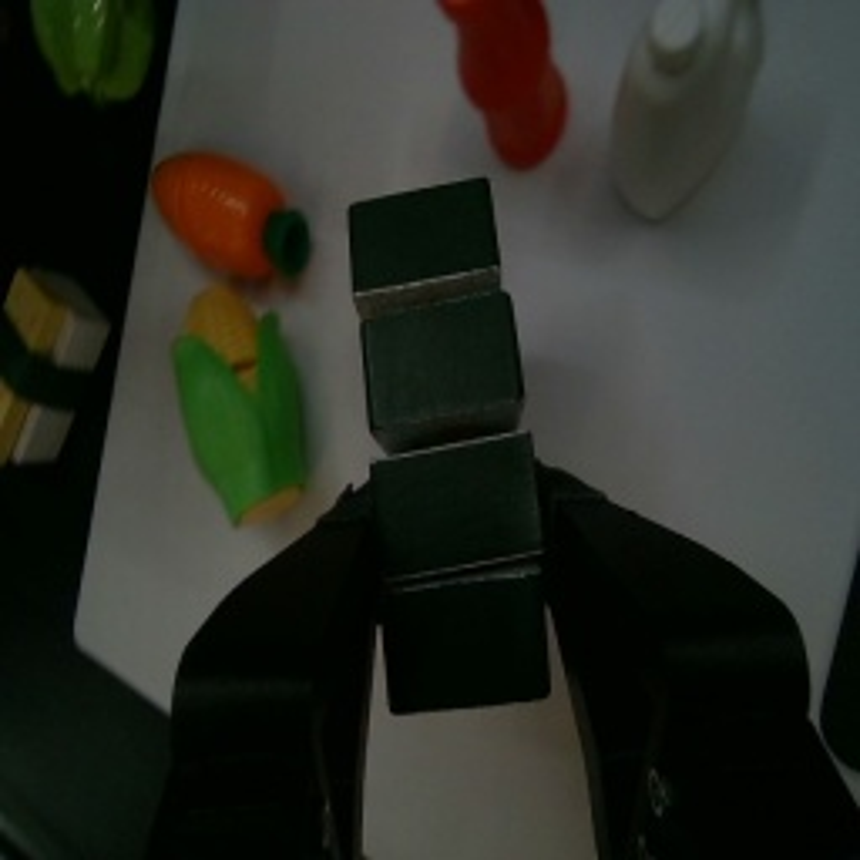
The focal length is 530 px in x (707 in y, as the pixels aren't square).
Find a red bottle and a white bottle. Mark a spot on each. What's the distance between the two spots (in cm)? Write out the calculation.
Red bottle: pixel (508, 68), depth ≈ 14.9 cm
White bottle: pixel (690, 109), depth ≈ 13.3 cm
Offset across the image ≈ 4.7 cm
Depth offset = 14.9 - 13.3 = 1.6 cm
Straight-line distance = sqrt(offset across the image^2 + depth offset^2) = sqrt(4.7^2 + 1.6^2) = 5.0 cm
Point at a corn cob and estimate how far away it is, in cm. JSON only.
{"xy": [236, 404], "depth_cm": 18.8}
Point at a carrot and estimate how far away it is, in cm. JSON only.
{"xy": [230, 206], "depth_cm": 20.4}
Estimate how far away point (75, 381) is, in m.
0.268
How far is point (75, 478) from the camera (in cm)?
27.4
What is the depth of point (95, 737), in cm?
25.8
